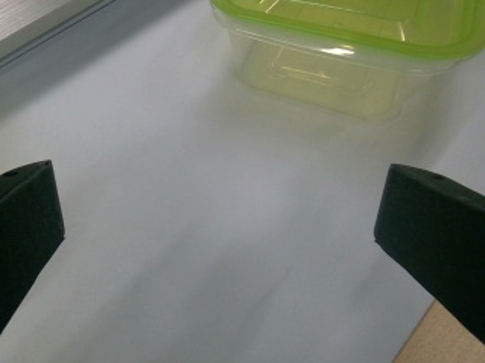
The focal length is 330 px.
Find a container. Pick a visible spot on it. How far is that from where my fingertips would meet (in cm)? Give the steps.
Where the fingertips would meet: at (225, 188), depth ≈ 11.2 cm
Container: at (342, 55), depth ≈ 12.5 cm
Forward = object depth − fingertip depth = 12.5 − 11.2 = 1.3 cm
Right of the fingertips ≈ 4.6 cm
Down from the fingertips ≈ -5.1 cm
Straight-line distance = √(forward² + right² + down²) = √(1.3² + 4.6² + (-5.1)²) = 7.0 cm
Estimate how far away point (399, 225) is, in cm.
7.7
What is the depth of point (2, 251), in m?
0.07
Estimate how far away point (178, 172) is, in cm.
15.9
